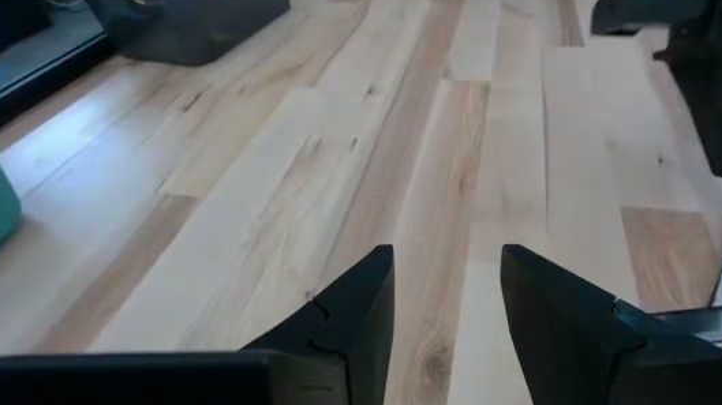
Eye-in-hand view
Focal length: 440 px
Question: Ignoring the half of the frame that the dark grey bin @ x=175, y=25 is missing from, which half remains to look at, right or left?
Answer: left

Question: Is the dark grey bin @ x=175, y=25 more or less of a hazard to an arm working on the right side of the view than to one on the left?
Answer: less

